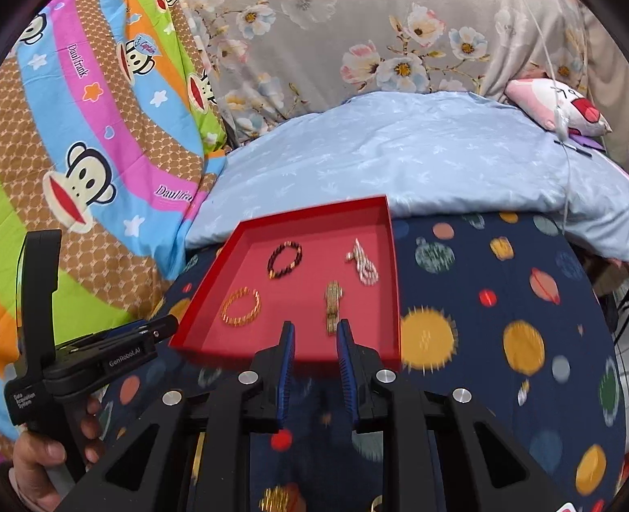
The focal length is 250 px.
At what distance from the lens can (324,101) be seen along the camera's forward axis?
3.156ft

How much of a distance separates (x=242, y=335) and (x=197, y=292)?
80 millimetres

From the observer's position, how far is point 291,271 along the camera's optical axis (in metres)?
0.35

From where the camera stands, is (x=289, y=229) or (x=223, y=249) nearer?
(x=223, y=249)

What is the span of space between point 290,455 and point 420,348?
152mm

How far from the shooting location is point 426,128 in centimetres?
59.8

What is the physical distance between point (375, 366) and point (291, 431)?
0.510ft

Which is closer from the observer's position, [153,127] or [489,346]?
[489,346]

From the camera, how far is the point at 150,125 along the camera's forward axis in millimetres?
577

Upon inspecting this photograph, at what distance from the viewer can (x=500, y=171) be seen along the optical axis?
343 millimetres

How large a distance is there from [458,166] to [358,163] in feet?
0.66

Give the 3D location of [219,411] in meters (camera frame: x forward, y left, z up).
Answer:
(0.058, 0.028, -0.044)

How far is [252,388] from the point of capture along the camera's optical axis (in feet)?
0.23

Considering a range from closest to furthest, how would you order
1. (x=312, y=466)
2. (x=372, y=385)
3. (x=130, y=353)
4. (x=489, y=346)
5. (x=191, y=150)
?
(x=372, y=385), (x=130, y=353), (x=312, y=466), (x=489, y=346), (x=191, y=150)

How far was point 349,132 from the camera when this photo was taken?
2.349 ft

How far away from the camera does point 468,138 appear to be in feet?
1.61

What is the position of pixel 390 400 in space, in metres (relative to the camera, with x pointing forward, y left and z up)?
(0.066, -0.023, -0.044)
